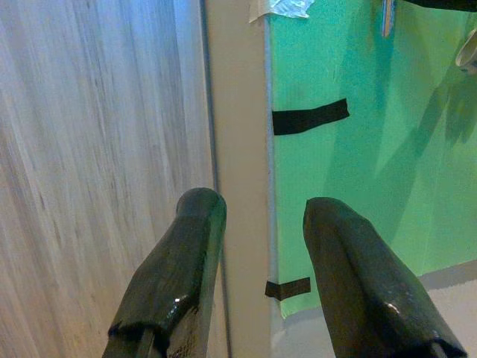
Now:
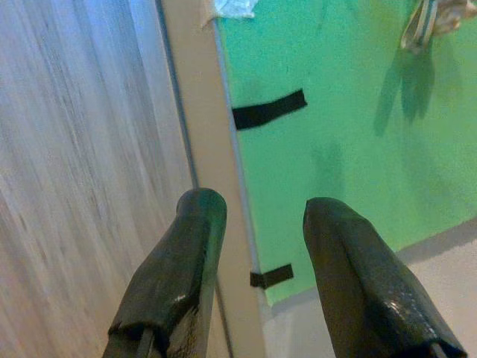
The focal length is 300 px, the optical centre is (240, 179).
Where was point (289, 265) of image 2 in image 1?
[308, 278]
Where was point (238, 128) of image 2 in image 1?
[275, 132]
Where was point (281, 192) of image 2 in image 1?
hidden
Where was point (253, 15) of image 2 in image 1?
[307, 15]
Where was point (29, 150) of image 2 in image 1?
[56, 129]
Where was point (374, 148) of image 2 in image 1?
[412, 168]
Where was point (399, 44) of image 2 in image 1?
[452, 61]
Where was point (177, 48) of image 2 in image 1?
[214, 42]
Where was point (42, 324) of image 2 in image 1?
[49, 304]
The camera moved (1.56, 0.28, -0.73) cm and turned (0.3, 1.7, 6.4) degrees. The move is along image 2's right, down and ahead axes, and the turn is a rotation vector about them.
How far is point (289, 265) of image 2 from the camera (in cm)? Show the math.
Match in image 1: (308, 278)
Lens distortion: small
With the camera's turn undone = (308, 278) rotated by (-0.3, -1.7, -6.4) degrees = (309, 271)
Disparity in x = 309 − 289 = 20 px
Pixels from centre = 309 − 240 = 69 px
Depth = (focal length × move right − pixels from centre × move ahead) ÷ disparity = (300 × 1.56 − 69 × (-0.73)) ÷ 20 = (468 − (-50.37)) ÷ 20 = 518.37 ÷ 20 = 25.9 cm
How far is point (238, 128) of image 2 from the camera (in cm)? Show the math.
Match in image 1: (275, 132)
Lens distortion: small
With the camera's turn undone = (275, 132) rotated by (-0.3, -1.7, -6.4) degrees = (261, 131)
Disparity in x = 261 − 238 = 23 px
Pixels from centre = 261 − 240 = 21 px
Depth = (focal length × move right − pixels from centre × move ahead) ÷ disparity = (300 × 1.56 − 21 × (-0.73)) ÷ 23 = (468 − (-15.33)) ÷ 23 = 483.33 ÷ 23 = 21.0 cm
